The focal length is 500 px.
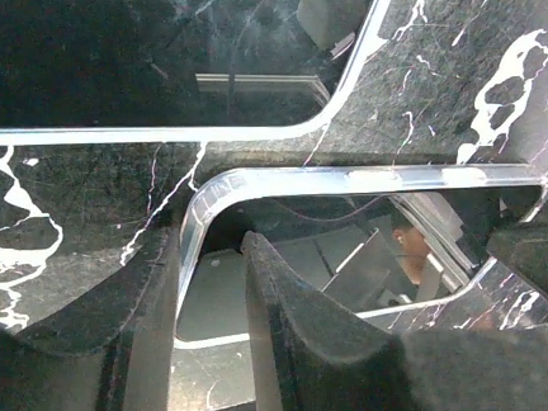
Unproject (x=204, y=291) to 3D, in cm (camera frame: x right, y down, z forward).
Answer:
(-2.2, 2.7, 15.9)

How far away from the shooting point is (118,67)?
0.09 m

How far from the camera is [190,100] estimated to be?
107 millimetres

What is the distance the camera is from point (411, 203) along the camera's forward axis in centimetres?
17.6

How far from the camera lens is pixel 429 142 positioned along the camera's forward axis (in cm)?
17.2

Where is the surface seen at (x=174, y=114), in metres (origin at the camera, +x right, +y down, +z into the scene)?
(-0.022, -0.020, 0.108)

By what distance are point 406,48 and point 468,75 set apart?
29 millimetres

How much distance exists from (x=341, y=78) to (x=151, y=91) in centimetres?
4.6

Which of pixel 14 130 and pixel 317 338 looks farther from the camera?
pixel 14 130

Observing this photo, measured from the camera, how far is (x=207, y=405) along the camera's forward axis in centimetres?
24.6

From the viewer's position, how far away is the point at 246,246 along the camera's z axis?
0.453 feet

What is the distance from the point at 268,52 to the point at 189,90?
0.02m

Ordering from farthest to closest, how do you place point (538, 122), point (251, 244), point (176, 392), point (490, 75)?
point (176, 392), point (538, 122), point (490, 75), point (251, 244)

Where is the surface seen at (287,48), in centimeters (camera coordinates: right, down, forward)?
(0.3, -3.4, 10.8)

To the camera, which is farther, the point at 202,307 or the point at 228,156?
the point at 202,307

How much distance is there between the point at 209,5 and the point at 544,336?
0.264ft

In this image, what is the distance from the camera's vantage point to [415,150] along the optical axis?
172 millimetres

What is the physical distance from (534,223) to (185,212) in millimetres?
137

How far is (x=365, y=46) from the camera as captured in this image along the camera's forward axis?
0.381 ft

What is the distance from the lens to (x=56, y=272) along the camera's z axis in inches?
5.61

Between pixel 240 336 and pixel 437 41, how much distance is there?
0.12m

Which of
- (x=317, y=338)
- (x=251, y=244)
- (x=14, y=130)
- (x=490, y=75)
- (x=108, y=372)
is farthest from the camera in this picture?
(x=490, y=75)
